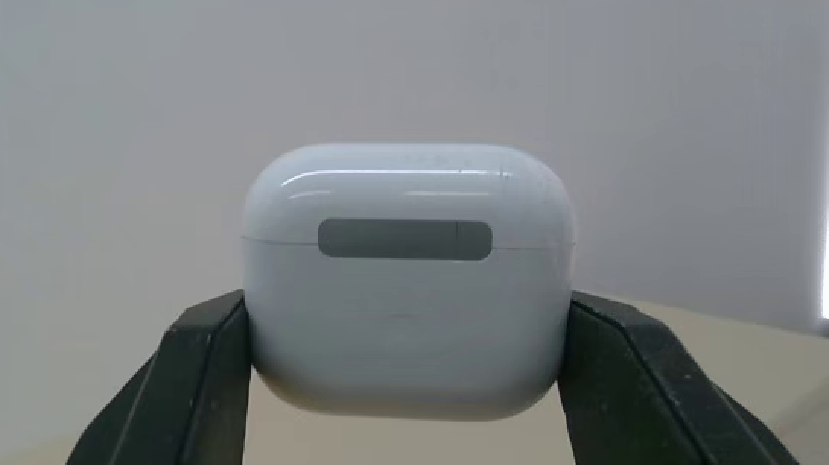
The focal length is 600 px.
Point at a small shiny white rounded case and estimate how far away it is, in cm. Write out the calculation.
Location: (408, 268)
Endpoints: (244, 281), (569, 281)
Apparent span = 569 − 244 = 325 px
Actual span ≈ 4.7 cm
Depth = focal length × actual span / apparent span = 600 × 4.7 / 325 = 8.7 cm
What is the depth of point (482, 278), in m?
0.084
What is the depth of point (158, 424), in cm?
6.4
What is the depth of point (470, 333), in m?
0.086
